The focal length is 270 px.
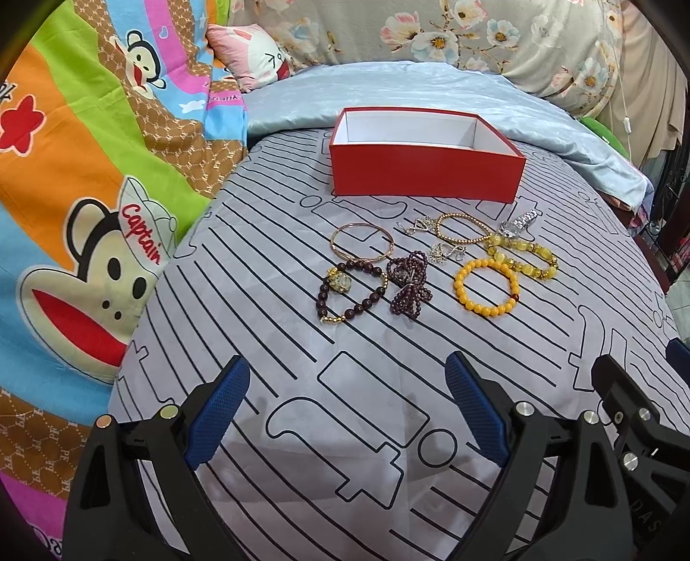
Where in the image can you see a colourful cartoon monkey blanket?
(86, 181)

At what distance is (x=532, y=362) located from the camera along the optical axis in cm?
16.0

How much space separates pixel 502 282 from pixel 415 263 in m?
0.085

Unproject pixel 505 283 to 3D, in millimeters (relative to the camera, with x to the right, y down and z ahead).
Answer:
(146, 3, 211)

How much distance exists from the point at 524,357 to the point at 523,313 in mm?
42

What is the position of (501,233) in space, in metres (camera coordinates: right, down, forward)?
(0.168, -0.050, 0.246)

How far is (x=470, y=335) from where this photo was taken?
0.183 m

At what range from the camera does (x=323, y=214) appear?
284mm

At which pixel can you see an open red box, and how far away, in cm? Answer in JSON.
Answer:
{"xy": [424, 173], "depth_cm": 26.9}

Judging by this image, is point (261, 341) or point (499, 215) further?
point (499, 215)

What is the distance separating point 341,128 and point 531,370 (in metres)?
0.373

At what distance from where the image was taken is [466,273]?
220mm

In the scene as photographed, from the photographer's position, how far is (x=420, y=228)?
10.20 inches

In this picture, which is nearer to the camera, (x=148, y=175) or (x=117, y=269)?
(x=117, y=269)

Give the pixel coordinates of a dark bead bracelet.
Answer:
(351, 290)

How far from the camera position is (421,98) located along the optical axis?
514 mm

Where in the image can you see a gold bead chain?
(463, 227)

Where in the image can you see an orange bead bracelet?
(486, 286)

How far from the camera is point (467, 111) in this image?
448 mm

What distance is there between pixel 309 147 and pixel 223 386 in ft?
1.377

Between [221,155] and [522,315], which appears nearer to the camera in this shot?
[522,315]

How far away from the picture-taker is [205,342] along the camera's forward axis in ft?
0.635

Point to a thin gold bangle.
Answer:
[363,242]
